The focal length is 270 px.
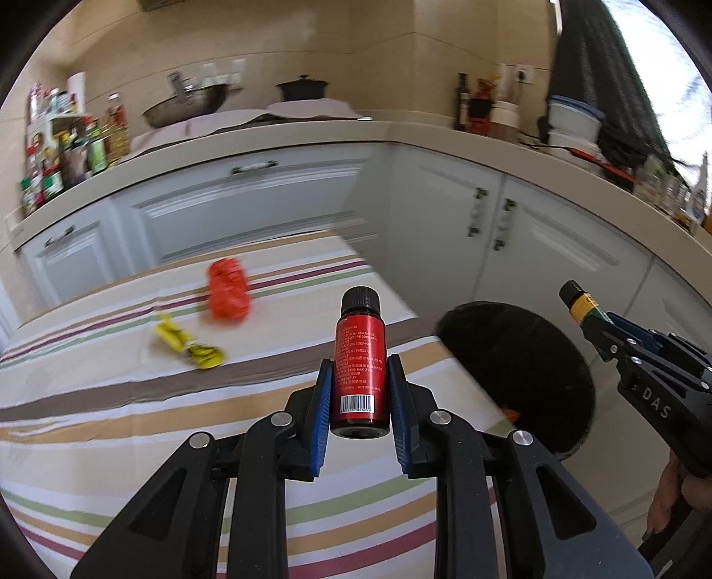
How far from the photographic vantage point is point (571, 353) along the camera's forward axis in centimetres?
33.5

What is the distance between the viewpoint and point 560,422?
0.311m

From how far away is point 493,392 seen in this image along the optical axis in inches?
17.43

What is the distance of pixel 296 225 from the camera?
0.751 m

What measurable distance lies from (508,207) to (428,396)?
1.652 ft

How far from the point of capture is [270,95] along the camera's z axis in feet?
2.885

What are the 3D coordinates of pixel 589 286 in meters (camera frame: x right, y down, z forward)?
(0.412, -0.024, 0.363)

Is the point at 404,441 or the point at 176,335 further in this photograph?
the point at 176,335

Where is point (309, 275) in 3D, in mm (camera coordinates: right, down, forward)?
(-63, -29, 338)

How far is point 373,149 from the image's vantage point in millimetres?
710

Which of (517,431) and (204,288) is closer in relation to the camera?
(517,431)

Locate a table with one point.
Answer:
[134, 400]

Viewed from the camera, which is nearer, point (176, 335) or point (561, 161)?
point (176, 335)

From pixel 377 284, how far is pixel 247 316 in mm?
154

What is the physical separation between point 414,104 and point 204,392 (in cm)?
95.3

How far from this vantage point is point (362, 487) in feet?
0.482

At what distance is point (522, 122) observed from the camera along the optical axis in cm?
75.0

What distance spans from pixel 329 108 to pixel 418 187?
1.226 feet
